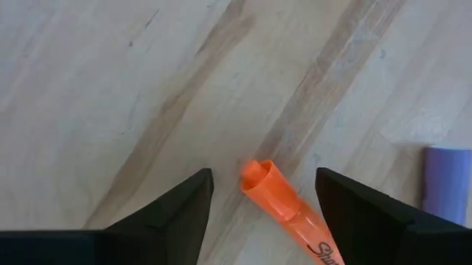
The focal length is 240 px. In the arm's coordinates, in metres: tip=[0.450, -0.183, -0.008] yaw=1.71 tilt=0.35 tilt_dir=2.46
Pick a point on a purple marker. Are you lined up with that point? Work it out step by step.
Purple marker: at (446, 183)
Spot straight below the gripper: (260, 176)
Error right in the picture ≈ 0.094 m
Error up in the picture ≈ -0.006 m
Picture right, in the arm's axes = (cos(yaw), sin(yaw)) = (cos(1.71), sin(1.71)) = (-0.139, 0.990)
Picture up, in the arm's axes = (-sin(yaw), cos(yaw)) = (-0.990, -0.139)
Move = error right * picture right + error up * picture up = 0.094 * (-0.139, 0.990) + (-0.006) * (-0.990, -0.139) = (-0.007, 0.094) m
Goal = tip + move = (0.450, -0.183) + (-0.007, 0.094) = (0.443, -0.089) m
Length of the move = sqrt((-0.007)^2 + 0.094^2) = 0.094 m
Lined up (within 0.02 m)? 0.094 >= 0.02, so no
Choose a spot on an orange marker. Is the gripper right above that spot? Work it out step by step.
Orange marker: at (284, 206)
Spot straight below the gripper: (260, 176)
Error right in the picture ≈ 0.006 m
Error up in the picture ≈ -0.009 m
Picture right, in the arm's axes = (cos(yaw), sin(yaw)) = (cos(1.71), sin(1.71)) = (-0.139, 0.990)
Picture up, in the arm's axes = (-sin(yaw), cos(yaw)) = (-0.990, -0.139)
Move = error right * picture right + error up * picture up = 0.006 * (-0.139, 0.990) + (-0.009) * (-0.990, -0.139) = (0.008, 0.007) m
Goal = tip + move = (0.450, -0.183) + (0.008, 0.007) = (0.458, -0.176) m
Length of the move = sqrt(0.008^2 + 0.007^2) = 0.011 m
Lined up (within 0.02 m)? 0.011 < 0.02, so yes
